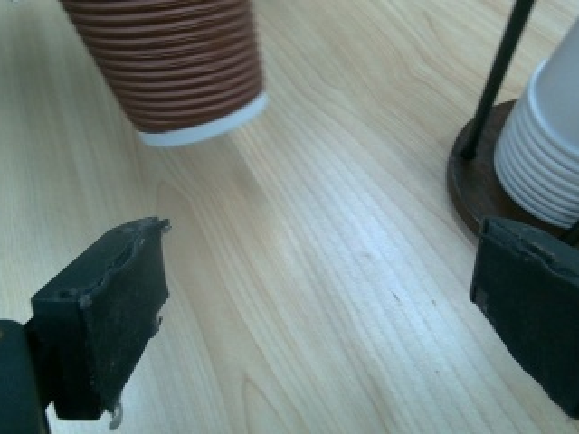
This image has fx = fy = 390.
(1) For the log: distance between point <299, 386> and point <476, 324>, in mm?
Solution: around 85 millimetres
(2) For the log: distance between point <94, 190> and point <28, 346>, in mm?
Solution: around 203 millimetres
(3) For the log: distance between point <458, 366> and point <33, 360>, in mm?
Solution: around 165 millimetres
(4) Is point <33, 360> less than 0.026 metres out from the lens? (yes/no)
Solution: no
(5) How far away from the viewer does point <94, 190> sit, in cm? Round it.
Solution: around 24 centimetres
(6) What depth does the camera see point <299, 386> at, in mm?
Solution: around 175 millimetres
